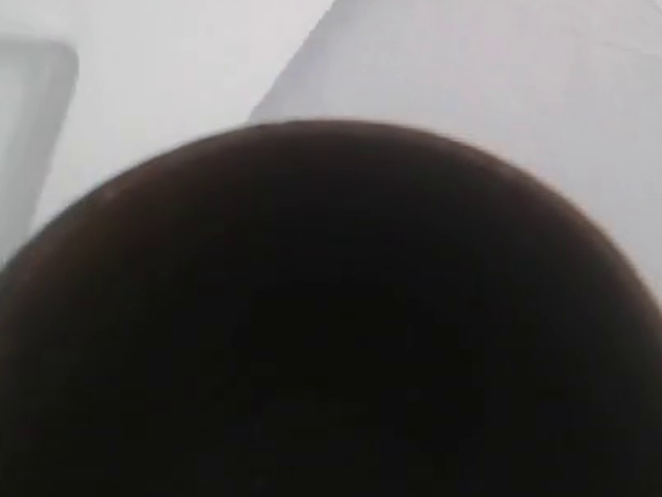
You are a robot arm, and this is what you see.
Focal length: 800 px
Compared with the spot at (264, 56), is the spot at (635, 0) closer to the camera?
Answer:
Nope.
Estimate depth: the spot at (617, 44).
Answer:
Approximately 31.9 inches.
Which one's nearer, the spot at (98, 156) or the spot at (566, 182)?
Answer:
The spot at (98, 156).
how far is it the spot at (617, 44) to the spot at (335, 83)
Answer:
Approximately 11.5 inches.
